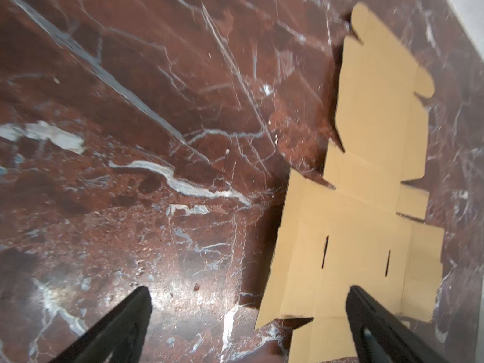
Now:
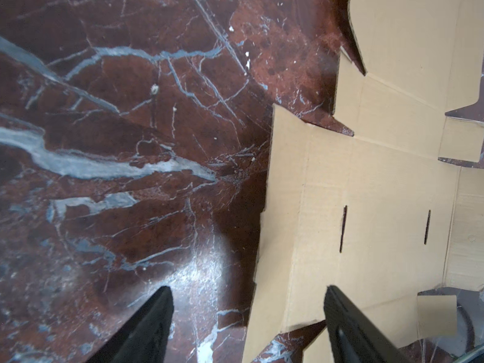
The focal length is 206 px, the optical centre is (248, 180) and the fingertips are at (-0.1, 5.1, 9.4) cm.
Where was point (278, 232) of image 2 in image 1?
[285, 245]
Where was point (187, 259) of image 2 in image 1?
[228, 252]
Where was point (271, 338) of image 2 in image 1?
[271, 320]
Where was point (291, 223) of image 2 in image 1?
[292, 240]
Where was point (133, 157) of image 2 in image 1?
[211, 186]
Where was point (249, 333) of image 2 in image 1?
[260, 312]
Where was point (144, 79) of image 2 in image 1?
[223, 146]
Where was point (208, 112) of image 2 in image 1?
[252, 166]
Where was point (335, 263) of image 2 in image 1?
[318, 276]
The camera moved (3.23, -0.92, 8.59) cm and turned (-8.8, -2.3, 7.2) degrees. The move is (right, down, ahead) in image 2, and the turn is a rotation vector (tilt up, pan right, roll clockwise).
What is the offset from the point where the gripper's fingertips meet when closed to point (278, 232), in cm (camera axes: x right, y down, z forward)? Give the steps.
In image 1: (285, 245)
Lens distortion: small, but non-square pixels can throw off triangulation
Depth by eye ≈ 13.2 cm
Right of the camera ≈ 1.9 cm
Down from the camera ≈ 3.1 cm
Offset = (right, down, depth) - fingertips = (1.9, 3.1, 13.2) - (-0.1, 5.1, 9.4) = (2.0, -2.0, 3.8) cm
Would closing now pinch that exact spot? no
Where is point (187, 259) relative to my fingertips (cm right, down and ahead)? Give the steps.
In image 1: (228, 252)
Lens distortion: small
Corrected for the turn = (228, 252) rotated by (8.8, 2.3, -7.2) degrees = (244, 219)
Disparity in x = 244 - 187 = 57 px
Pixels from centre = 244 - 248 = -4 px
Depth = (focal length × move right - pixels from centre × move ahead) / disparity = (206 × 3.23 - (-4) × 8.59) / 57 = (665.38 - (-34.36)) / 57 = 699.74 / 57 = 12.3 cm
Right of the camera ≈ -3.7 cm
Down from the camera ≈ 4.4 cm
Offset = (right, down, depth) - fingertips = (-3.7, 4.4, 12.3) - (-0.1, 5.1, 9.4) = (-3.6, -0.7, 2.9) cm
Would closing now pinch that exact spot? no
